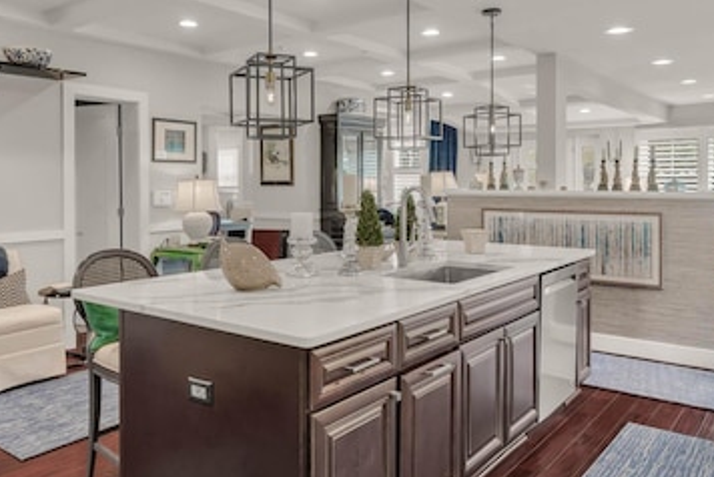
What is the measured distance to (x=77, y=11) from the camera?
471cm

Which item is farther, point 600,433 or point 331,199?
point 331,199

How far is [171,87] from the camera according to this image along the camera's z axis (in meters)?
6.09

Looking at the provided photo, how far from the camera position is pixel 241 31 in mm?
5528

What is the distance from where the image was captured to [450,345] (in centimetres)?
255

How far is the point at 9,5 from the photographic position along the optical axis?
4684 mm

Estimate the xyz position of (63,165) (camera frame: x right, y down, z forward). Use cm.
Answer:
(-237, -59, 523)

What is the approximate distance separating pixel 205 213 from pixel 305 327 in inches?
154

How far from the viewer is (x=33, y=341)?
13.9 ft

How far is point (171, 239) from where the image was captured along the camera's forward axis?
20.2 ft

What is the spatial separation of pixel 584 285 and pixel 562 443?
100cm

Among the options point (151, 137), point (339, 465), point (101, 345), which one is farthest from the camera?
point (151, 137)

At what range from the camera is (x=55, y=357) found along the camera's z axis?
438 centimetres

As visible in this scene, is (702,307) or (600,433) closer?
(600,433)

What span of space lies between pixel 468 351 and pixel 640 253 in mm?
2749

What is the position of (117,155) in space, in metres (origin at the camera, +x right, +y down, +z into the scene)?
(-2.20, -0.77, 5.98)

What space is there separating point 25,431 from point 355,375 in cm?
232

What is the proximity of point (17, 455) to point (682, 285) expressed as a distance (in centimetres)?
430

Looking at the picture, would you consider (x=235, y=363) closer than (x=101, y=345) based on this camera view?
Yes

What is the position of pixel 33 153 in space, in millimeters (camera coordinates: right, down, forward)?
(-2523, -668, 5050)

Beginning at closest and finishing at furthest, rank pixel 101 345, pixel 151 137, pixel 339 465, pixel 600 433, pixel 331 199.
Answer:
pixel 339 465, pixel 101 345, pixel 600 433, pixel 151 137, pixel 331 199

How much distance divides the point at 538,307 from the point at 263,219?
15.6 ft

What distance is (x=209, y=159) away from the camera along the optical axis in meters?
6.78
